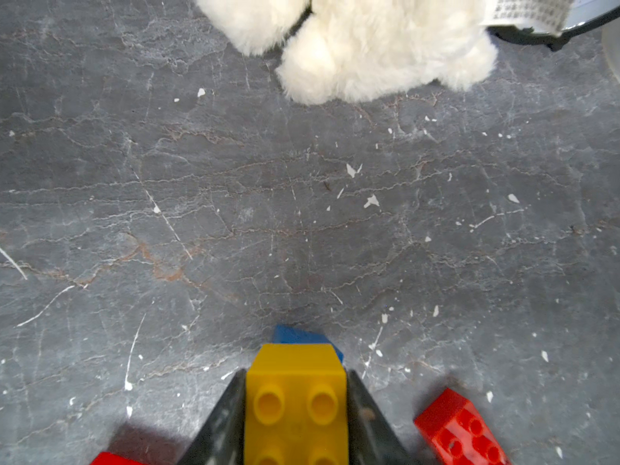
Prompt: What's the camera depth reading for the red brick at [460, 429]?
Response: 15.2 cm.

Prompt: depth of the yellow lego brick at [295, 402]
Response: 7.3 cm.

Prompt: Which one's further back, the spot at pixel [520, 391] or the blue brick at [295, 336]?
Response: The spot at pixel [520, 391].

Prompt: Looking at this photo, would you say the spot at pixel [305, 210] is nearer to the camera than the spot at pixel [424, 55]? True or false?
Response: False.

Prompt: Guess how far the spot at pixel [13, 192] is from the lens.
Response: 14.1 cm.

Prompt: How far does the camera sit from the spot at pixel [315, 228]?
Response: 16.9 cm.

